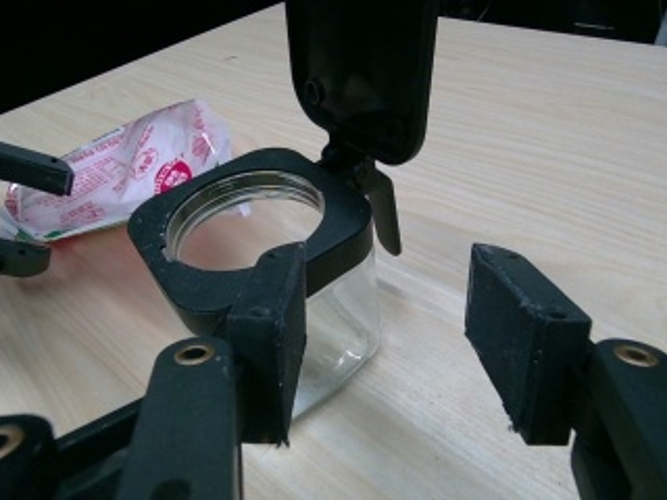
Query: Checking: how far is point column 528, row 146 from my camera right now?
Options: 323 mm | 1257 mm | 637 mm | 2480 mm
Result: 323 mm
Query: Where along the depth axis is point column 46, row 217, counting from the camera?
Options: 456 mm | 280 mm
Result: 280 mm
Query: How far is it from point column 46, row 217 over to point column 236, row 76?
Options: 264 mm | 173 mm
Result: 264 mm
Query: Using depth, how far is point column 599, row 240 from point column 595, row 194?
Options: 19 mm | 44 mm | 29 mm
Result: 44 mm
